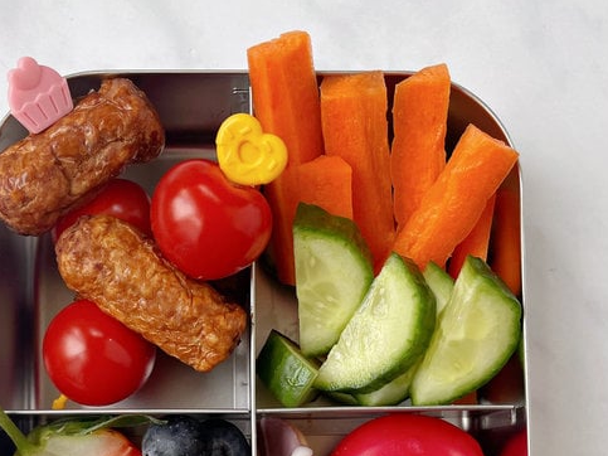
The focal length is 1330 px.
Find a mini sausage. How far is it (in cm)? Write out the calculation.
Pixel: (149, 292)
Opposite edges: (63, 232), (232, 350)
Span in pixels = √((232 - 63)² + (350 - 232)²) = 206 px
True span ≈ 4.8 cm
Depth = focal length × true span / span in pixels = 1330 × 4.8 / 206 = 31.0 cm
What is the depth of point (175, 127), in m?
0.340
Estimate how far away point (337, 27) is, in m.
0.348
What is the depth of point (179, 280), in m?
0.311
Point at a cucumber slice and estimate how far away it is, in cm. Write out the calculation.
Pixel: (327, 275)
Opposite edges: (325, 353), (329, 213)
Span in pixels = √((329 - 325)² + (353 - 213)²) = 140 px
True span ≈ 3.3 cm
Depth = focal length × true span / span in pixels = 1330 × 3.3 / 140 = 31.4 cm
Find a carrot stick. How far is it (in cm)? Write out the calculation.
Pixel: (290, 124)
Opposite edges: (285, 33), (287, 282)
Span in pixels = √((287 - 285)² + (282 - 33)²) = 249 px
True span ≈ 5.9 cm
Depth = focal length × true span / span in pixels = 1330 × 5.9 / 249 = 31.5 cm
